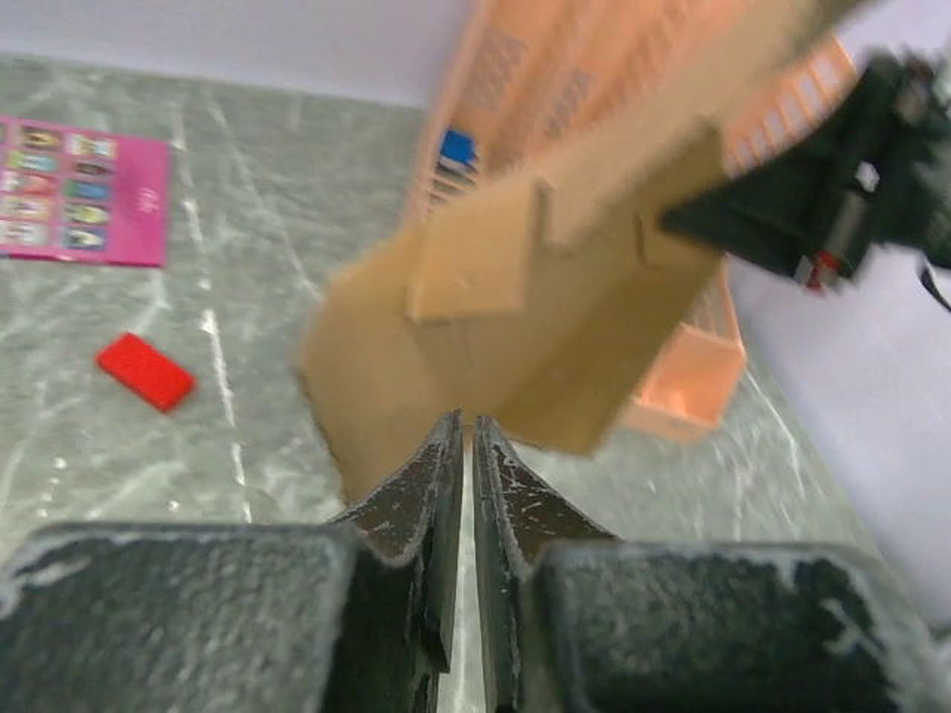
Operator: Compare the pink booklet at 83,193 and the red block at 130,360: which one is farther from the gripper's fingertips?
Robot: the pink booklet
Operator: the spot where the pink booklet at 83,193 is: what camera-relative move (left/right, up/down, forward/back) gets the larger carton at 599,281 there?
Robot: 37 cm to the left / 9 cm up / 13 cm forward
